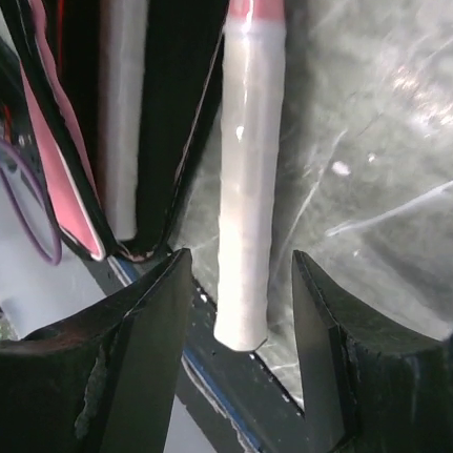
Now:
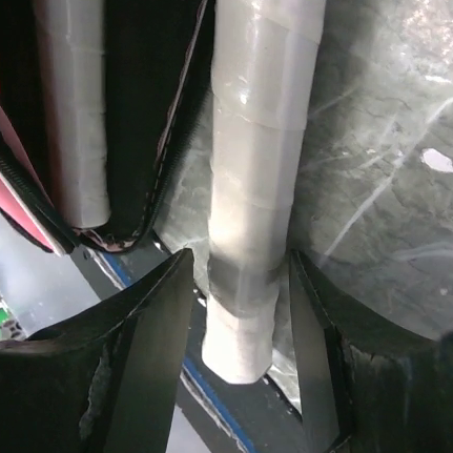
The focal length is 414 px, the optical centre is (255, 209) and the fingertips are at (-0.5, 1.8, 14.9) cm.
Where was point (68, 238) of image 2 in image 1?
[109, 242]
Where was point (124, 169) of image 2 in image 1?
[149, 195]
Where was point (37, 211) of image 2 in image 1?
[92, 213]
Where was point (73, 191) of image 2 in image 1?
[112, 209]
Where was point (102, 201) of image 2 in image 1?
[132, 220]
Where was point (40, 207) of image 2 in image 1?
[94, 210]
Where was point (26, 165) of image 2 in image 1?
[88, 173]
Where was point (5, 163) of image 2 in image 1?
[75, 166]
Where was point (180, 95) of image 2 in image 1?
[191, 137]
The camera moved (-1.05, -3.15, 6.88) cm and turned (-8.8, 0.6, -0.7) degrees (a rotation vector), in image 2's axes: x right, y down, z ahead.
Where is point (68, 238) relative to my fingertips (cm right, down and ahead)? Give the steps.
In image 1: (109, 242)
Lens distortion: small
Corrected for the turn = (109, 242) rotated by (8.8, -0.6, 0.7) degrees = (104, 176)
Shift in y = 176 - 238 = -62 px
Pixels from centre = 176 - 209 = -33 px
Depth = (focal length * move down - pixels from centre * move ahead) / shift = (414 * (-3.15) - (-33) * 6.88) / (-62) = (-1304.1 - (-227.04)) / (-62) = -1077.06 / (-62) = 17.4 cm
Right of the camera = (x - centre x) * depth / focal length = (68 - 255) * 17.4 / 414 = -7.9 cm
Down from the camera = (y - centre y) * depth / focal length = (238 - 209) * 17.4 / 414 = 1.2 cm
From the fingertips = (right, down, depth) - fingertips = (-7.9, 1.2, 17.4) - (-0.5, 1.8, 14.9) = (-7.4, -0.6, 2.5) cm
Between the fingers? no
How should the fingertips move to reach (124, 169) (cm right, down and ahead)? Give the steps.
In image 1: (149, 195)
Lens distortion: small
Corrected for the turn = (149, 195) rotated by (8.8, -0.6, 0.7) degrees = (143, 129)
Shift in y = 129 - 169 = -40 px
Pixels from centre = 129 - 209 = -80 px
Depth = (focal length * move down - pixels from centre * move ahead) / shift = (414 * (-3.15) - (-80) * 6.88) / (-40) = (-1304.1 - (-550.4)) / (-40) = -753.7 / (-40) = 18.8 cm
Right of the camera = (x - centre x) * depth / focal length = (124 - 255) * 18.8 / 414 = -5.9 cm
Down from the camera = (y - centre y) * depth / focal length = (169 - 209) * 18.8 / 414 = -1.8 cm
From the fingertips = (right, down, depth) - fingertips = (-5.9, -1.8, 18.8) - (-0.5, 1.8, 14.9) = (-5.4, -3.6, 3.9) cm
Between the fingers? no
